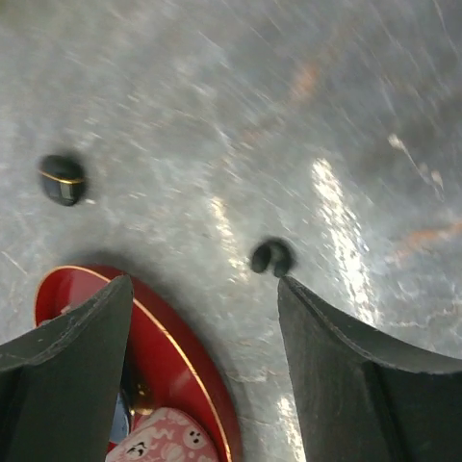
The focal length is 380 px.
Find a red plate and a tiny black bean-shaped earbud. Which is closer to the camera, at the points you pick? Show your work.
Red plate: at (174, 365), depth ~ 34.7 cm
Tiny black bean-shaped earbud: at (274, 250), depth ~ 23.7 cm
Comparison: 23.7 < 34.7
Answer: tiny black bean-shaped earbud
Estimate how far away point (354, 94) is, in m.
0.18
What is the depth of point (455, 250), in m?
0.18
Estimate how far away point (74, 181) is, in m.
0.33
